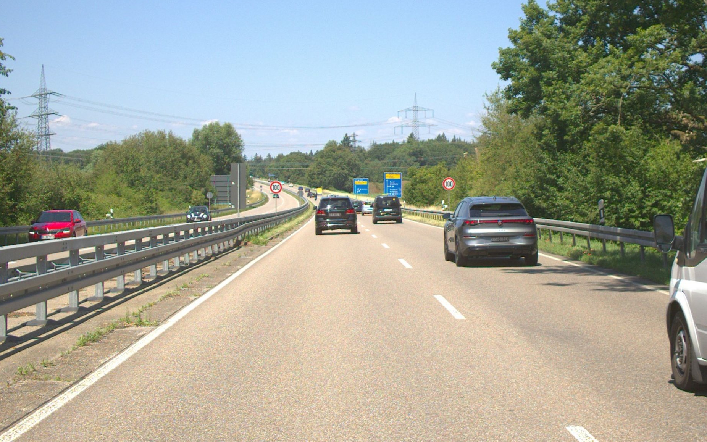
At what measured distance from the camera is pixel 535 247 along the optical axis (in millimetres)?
27281

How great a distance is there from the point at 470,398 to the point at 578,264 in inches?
739

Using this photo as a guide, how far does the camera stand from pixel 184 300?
1979cm

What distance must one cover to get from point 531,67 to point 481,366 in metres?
44.0

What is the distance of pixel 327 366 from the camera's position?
39.1 feet

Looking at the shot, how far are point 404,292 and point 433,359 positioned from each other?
8.40 m

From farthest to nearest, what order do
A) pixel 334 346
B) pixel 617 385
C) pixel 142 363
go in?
pixel 334 346 > pixel 142 363 > pixel 617 385

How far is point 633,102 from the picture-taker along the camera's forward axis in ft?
156

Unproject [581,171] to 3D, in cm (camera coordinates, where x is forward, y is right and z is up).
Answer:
(4907, 854, 183)

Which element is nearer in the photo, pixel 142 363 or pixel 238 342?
pixel 142 363

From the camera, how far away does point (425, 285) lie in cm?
2266

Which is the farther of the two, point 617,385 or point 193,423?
point 617,385

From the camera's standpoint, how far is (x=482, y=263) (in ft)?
91.3

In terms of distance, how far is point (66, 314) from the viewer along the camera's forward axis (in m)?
17.5

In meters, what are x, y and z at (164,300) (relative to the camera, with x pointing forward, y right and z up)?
(19.45, -2.80, -1.17)

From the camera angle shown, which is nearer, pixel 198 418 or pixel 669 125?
pixel 198 418

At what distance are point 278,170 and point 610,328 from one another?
62953mm

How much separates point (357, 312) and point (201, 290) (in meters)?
5.05

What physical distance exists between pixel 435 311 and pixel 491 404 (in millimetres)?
7917

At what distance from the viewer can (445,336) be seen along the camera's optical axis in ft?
47.5

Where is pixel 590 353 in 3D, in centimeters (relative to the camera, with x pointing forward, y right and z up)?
(1313, 238, -132)

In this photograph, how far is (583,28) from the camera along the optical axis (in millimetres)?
53923

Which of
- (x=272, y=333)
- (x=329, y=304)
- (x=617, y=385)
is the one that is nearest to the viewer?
(x=617, y=385)
